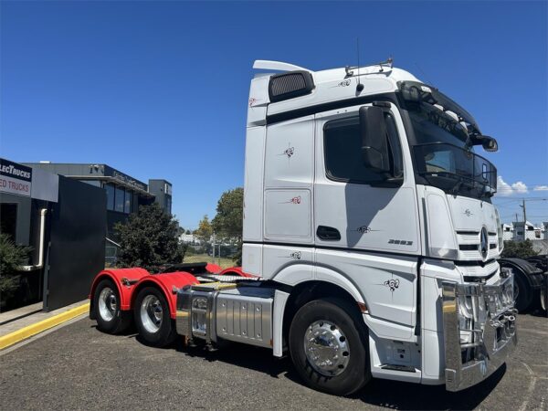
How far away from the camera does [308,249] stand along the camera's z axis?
4.88 meters

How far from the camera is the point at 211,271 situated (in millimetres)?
8148

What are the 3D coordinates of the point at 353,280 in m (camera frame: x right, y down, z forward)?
(0.83, 0.79, 4.51)

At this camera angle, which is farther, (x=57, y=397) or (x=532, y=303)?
(x=532, y=303)

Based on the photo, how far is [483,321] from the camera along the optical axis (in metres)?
4.07

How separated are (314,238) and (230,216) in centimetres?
2363

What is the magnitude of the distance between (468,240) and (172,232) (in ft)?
30.9

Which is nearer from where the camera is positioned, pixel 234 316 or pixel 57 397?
pixel 57 397

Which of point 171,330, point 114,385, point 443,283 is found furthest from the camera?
point 171,330

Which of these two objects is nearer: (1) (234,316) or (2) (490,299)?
(2) (490,299)

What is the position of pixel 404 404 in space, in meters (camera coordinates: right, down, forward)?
(1.37, 2.09, 4.52)

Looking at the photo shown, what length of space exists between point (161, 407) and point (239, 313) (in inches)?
58.2

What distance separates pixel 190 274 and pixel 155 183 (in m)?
40.0

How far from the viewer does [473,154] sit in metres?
5.06

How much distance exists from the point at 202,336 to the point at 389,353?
2612mm

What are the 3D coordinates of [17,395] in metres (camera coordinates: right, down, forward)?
(-2.75, 2.05, 4.61)

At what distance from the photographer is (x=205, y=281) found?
683 cm

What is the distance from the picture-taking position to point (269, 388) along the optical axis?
4859 mm

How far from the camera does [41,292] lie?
1043 centimetres

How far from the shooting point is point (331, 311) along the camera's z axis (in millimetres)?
4609

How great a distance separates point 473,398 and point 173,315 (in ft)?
13.1

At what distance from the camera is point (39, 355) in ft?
20.1

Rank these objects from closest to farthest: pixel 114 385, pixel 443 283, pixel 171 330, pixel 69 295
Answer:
pixel 443 283, pixel 114 385, pixel 171 330, pixel 69 295
